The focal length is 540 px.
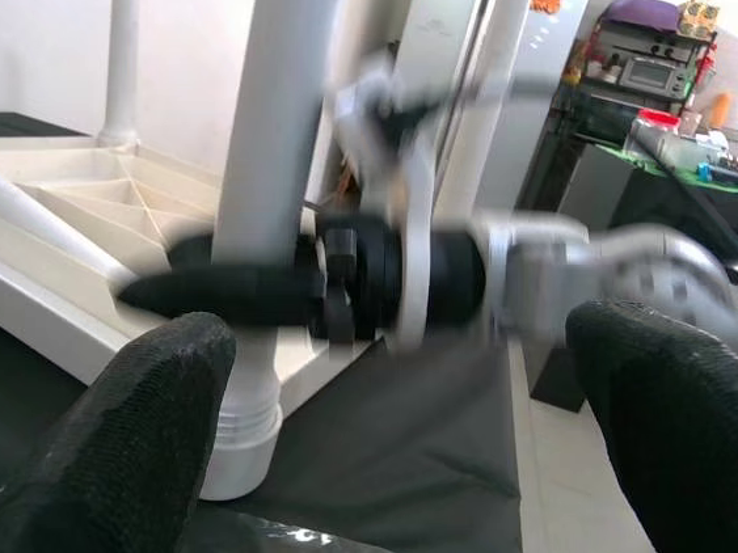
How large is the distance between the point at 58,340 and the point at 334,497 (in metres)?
0.183

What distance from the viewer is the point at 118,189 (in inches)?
21.41

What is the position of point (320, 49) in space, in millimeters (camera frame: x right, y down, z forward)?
(-19, -90, 208)

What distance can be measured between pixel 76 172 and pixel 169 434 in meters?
0.614

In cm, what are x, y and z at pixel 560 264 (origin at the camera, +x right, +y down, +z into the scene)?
(8.3, -0.5, 23.5)

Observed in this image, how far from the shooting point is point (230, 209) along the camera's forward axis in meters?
0.225

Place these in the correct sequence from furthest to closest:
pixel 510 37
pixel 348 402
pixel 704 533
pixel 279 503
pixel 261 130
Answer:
pixel 510 37
pixel 348 402
pixel 279 503
pixel 261 130
pixel 704 533

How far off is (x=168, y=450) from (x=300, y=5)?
0.178 metres

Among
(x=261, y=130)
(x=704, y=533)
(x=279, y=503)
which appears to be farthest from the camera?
(x=279, y=503)

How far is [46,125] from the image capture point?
0.802 metres

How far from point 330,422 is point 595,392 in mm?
265

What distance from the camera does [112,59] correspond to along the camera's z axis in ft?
2.144

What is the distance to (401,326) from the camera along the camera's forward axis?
227 millimetres

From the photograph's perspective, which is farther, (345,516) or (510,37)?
(510,37)

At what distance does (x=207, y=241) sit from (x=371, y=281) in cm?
8.6

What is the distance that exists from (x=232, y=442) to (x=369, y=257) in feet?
0.367

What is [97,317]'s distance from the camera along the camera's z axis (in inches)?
12.47

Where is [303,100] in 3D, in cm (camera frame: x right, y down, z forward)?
(-2.6, -7.0, 21.2)

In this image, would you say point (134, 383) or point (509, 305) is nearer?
point (134, 383)

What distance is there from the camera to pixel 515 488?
0.325 m

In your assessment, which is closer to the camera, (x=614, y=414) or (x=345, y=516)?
(x=614, y=414)

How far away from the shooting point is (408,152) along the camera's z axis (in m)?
0.227

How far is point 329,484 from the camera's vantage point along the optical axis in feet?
0.948
